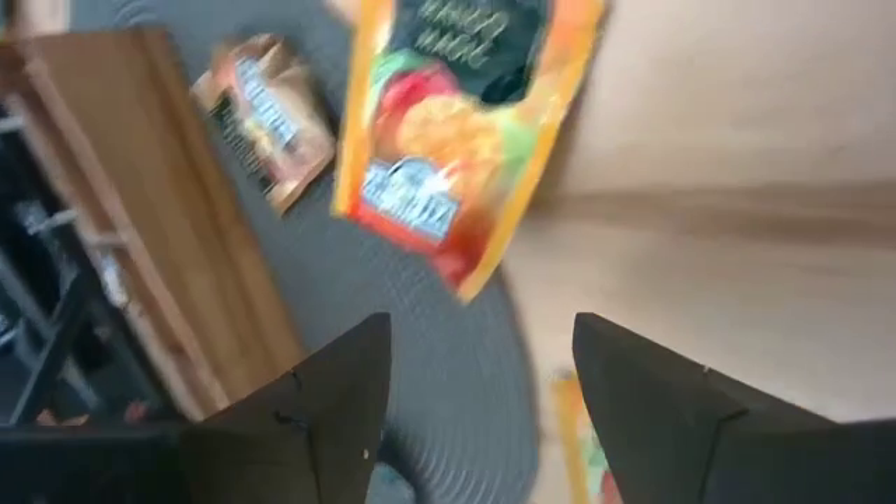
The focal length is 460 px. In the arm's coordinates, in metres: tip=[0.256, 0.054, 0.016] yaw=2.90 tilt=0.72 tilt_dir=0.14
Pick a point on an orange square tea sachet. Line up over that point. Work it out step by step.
Orange square tea sachet: at (455, 133)
Where the gripper would land: (545, 275)
Offset right in the picture ≈ -0.026 m
Offset up in the picture ≈ 0.037 m
Picture right, in the arm's axes = (cos(yaw), sin(yaw)) = (cos(2.90), sin(2.90)) = (-0.971, 0.239)
Picture up, in the arm's axes = (-sin(yaw), cos(yaw)) = (-0.239, -0.971)
Move = offset right × picture right + offset up × picture up = -0.026 × (-0.971, 0.239) + 0.037 × (-0.239, -0.971) = (0.016, -0.042) m
New position = tip + move = (0.256, 0.054) + (0.016, -0.042) = (0.272, 0.012) m
Distance to move = √(0.016² + (-0.042)²) = 0.045 m
Already lined up (within 0.02 m)? 0.045 ≥ 0.02, so no
